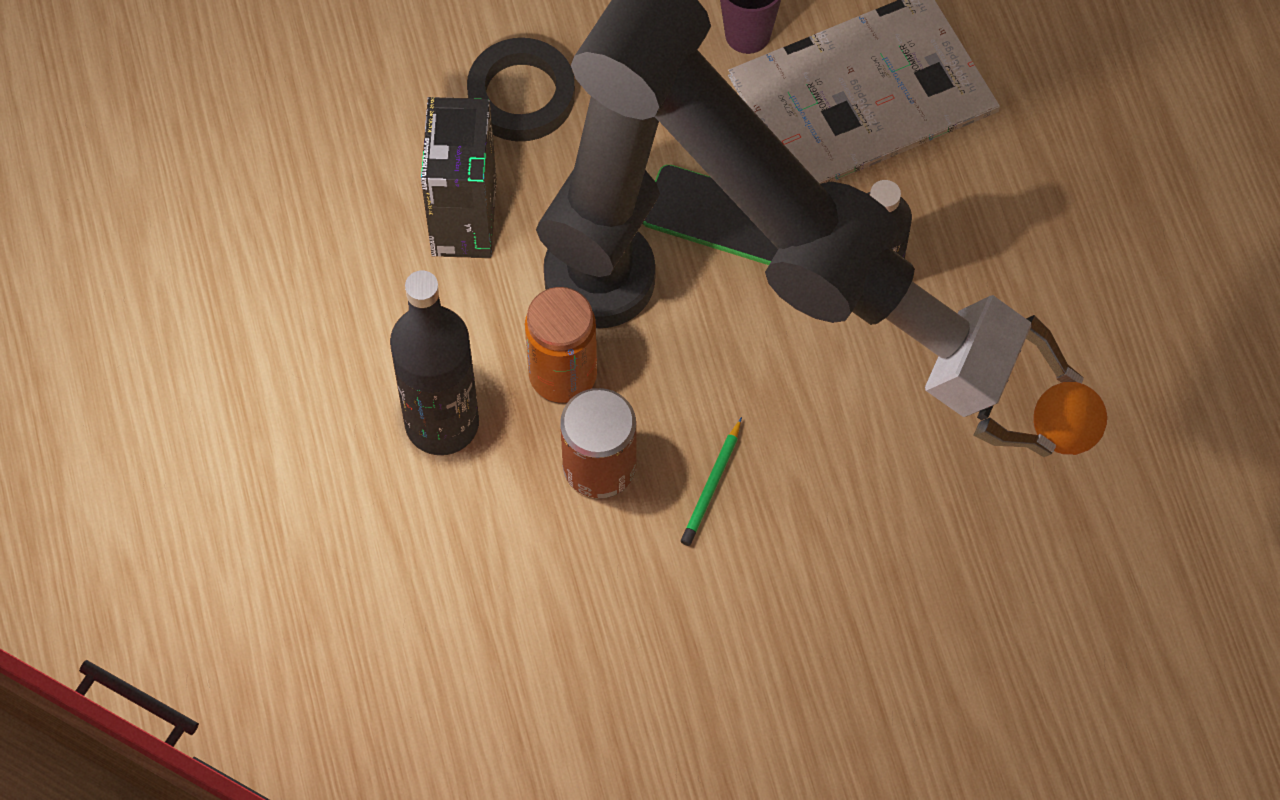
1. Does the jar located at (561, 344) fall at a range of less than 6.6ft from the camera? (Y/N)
N
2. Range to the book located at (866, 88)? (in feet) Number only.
10
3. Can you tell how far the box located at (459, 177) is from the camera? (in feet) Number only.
9
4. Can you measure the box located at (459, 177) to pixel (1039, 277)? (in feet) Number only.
2
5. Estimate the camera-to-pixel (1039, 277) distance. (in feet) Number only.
10
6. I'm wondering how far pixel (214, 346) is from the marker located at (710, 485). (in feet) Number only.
2
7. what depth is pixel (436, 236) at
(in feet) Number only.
10
